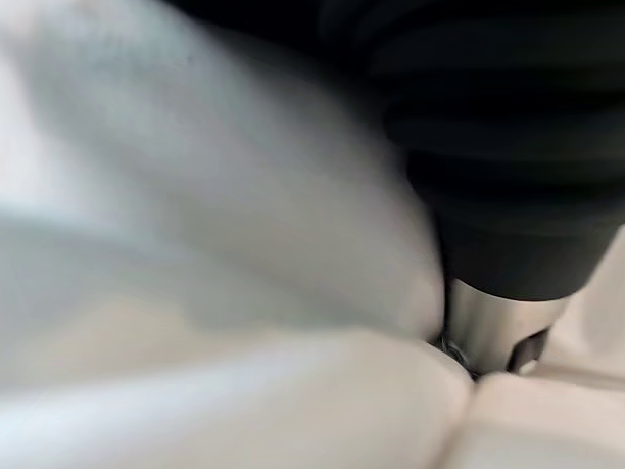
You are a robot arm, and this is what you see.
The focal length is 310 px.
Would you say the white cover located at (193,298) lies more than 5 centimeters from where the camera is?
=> Yep.
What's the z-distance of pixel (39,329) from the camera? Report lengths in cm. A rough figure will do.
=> Roughly 8 centimeters from the viewpoint.
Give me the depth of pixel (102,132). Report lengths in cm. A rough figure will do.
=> 9 centimeters.
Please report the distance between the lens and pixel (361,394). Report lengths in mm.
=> I'd estimate 115 millimeters.
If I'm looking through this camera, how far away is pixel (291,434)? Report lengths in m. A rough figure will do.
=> About 0.10 meters from the camera.
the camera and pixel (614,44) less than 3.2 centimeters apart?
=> Nope.
